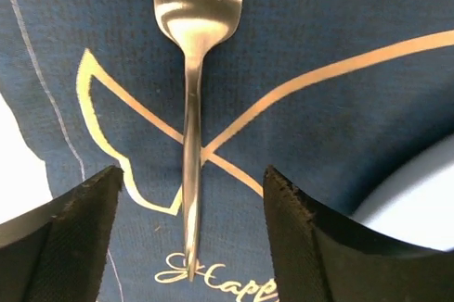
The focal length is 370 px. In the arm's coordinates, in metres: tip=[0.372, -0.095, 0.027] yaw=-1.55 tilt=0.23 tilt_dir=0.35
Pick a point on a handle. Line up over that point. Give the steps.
Handle: pixel (191, 135)
Spot straight below the gripper: (189, 163)
Gap right in the picture ≈ 0.001 m
Gap up in the picture ≈ 0.015 m
Picture right, in the arm's axes = (cos(yaw), sin(yaw)) = (cos(-1.55), sin(-1.55)) = (0.021, -1.000)
Picture up, in the arm's axes = (-sin(yaw), cos(yaw)) = (1.000, 0.021)
Move = gap right * picture right + gap up * picture up = 0.001 * (0.021, -1.000) + 0.015 * (1.000, 0.021) = (0.015, -0.001) m
New position = tip + move = (0.372, -0.095) + (0.015, -0.001) = (0.387, -0.096) m
Length of the move = sqrt(0.015^2 + (-0.001)^2) = 0.015 m
Lined up before moving (within 0.02 m)? 0.015 < 0.02, so yes
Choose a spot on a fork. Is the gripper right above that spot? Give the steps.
Fork: pixel (198, 20)
Spot straight below the gripper: (189, 163)
Gap right in the picture ≈ 0.004 m
Gap up in the picture ≈ 0.062 m
Picture right, in the arm's axes = (cos(yaw), sin(yaw)) = (cos(-1.55), sin(-1.55)) = (0.021, -1.000)
Picture up, in the arm's axes = (-sin(yaw), cos(yaw)) = (1.000, 0.021)
Move = gap right * picture right + gap up * picture up = 0.004 * (0.021, -1.000) + 0.062 * (1.000, 0.021) = (0.062, -0.003) m
New position = tip + move = (0.372, -0.095) + (0.062, -0.003) = (0.434, -0.098) m
Length of the move = sqrt(0.062^2 + (-0.003)^2) = 0.062 m
Lined up (within 0.02 m)? 0.062 >= 0.02, so no
